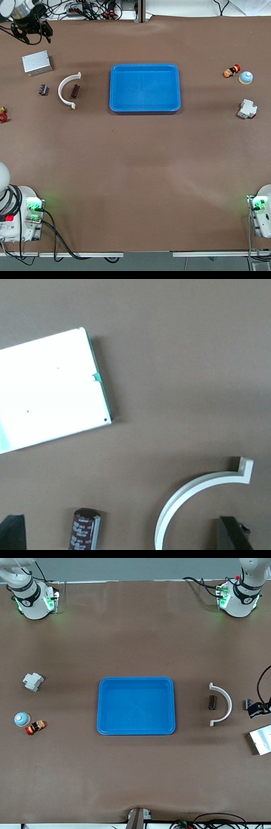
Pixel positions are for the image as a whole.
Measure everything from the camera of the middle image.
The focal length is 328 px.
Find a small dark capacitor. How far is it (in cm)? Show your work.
Position in the image: (83, 533)
Endpoints: (70, 531), (98, 536)
Size in the image = sqrt((98 - 70)^2 + (536 - 531)^2) = 28 px
True size ≈ 3.0 cm
Depth = focal length * true size / size in the image = 328 * 3.0 / 28 = 35.1 cm
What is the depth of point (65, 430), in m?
0.330
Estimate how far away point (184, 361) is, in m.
0.361
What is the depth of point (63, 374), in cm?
32.4
